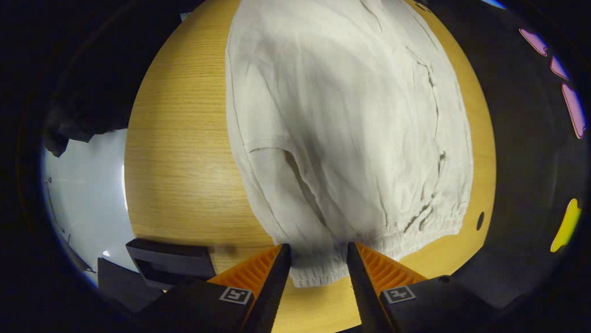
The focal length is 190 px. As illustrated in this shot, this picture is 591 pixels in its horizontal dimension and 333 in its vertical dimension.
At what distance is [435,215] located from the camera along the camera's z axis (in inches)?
6.91

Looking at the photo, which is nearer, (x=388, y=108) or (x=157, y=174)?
(x=157, y=174)

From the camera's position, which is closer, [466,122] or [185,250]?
[185,250]

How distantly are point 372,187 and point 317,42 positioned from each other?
16.1cm

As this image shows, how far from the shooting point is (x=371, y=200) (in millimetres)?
149

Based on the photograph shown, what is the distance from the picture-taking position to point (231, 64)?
12.0 cm

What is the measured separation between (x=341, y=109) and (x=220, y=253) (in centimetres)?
16.6

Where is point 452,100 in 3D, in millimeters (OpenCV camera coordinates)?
(262, -129, 207)

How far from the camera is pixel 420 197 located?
17.0 cm

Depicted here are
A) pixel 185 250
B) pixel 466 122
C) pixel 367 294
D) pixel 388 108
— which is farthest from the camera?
pixel 466 122

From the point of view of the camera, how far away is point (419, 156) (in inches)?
6.58

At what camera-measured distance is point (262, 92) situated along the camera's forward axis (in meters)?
0.124

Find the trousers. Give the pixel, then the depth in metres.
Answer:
[342, 125], 0.140 metres

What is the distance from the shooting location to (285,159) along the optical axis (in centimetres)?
12.8

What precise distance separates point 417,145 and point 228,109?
7.39 inches

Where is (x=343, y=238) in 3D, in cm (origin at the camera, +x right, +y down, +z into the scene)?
(4.0, 7.0, 14.4)

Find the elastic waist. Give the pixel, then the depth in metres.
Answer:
(407, 238), 0.163 metres

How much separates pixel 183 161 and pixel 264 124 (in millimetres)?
68

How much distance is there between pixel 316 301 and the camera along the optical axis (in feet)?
0.485
